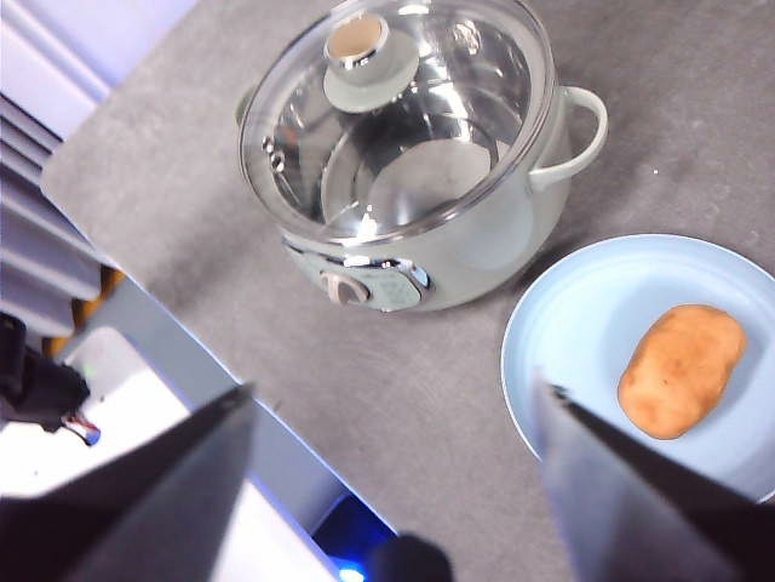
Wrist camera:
Suppose the lid gets towed away from the potato. Which side of the lid is at the front, right or left?
=> left
If the lid and the potato were towed in a line straight toward the camera, would the potato be in front?
=> yes
If a sensor reports each object's distance from the lens in meters, which reading would be lower, the lid or the potato?
=> the potato
If you number the objects in this photo along a horizontal line so that the lid gets a smaller number than the potato, do you start counting from the left or right?
=> left
If the gripper ignored the item closer to the image's bottom edge, which of the potato or the lid would it pick?
=> the lid
